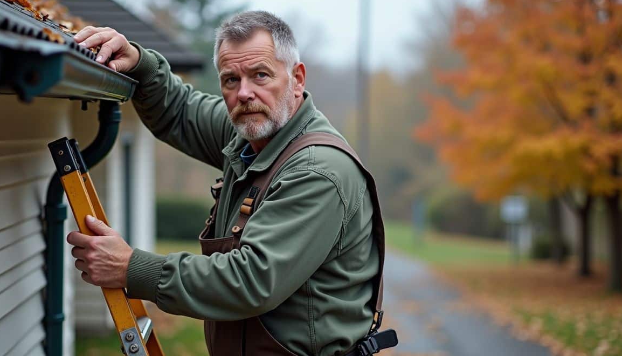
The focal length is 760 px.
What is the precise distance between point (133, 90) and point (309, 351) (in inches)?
48.0

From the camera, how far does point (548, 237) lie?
21855 millimetres

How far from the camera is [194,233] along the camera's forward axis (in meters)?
24.1

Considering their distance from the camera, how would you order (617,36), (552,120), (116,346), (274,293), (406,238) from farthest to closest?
(406,238), (552,120), (617,36), (116,346), (274,293)

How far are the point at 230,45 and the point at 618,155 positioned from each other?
11.4m

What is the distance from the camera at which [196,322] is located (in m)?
10.2

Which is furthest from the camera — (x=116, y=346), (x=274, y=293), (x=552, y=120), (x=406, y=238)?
(x=406, y=238)

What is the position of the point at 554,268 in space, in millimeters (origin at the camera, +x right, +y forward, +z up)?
(5952, 18687, -2203)

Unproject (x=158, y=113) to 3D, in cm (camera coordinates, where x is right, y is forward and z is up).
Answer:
(-66, 329, 28)

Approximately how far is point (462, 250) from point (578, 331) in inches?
670

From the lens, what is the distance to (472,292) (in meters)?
14.2

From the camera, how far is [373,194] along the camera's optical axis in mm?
2805

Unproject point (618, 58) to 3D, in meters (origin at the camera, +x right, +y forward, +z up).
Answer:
(4.45, 11.09, 1.73)

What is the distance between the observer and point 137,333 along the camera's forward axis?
258 cm

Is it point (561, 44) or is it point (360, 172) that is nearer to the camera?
point (360, 172)

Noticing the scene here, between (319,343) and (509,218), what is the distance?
66.0 ft

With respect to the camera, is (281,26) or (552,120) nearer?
(281,26)

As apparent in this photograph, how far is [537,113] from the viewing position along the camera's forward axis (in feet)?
43.4

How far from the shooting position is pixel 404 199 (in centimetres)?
4244

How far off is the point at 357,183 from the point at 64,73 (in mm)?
1209

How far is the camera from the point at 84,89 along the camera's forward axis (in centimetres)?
208

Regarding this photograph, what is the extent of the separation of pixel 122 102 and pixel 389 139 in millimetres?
40587

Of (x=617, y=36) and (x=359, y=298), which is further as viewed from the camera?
(x=617, y=36)
